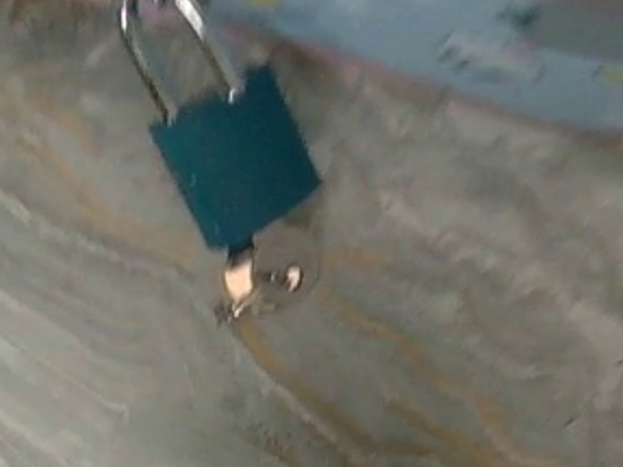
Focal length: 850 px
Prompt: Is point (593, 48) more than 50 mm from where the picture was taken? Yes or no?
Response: Yes.

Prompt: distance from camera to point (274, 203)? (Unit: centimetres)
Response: Its depth is about 14.6 cm.

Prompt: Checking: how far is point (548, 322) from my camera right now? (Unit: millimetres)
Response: Point (548, 322) sits about 157 mm away.

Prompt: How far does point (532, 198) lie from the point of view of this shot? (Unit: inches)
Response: Looks like 6.3 in.

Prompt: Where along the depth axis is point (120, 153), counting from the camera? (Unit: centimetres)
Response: Maybe 16.3 cm.

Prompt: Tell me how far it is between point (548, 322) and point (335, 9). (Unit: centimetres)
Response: Somewhere around 6.8 cm.

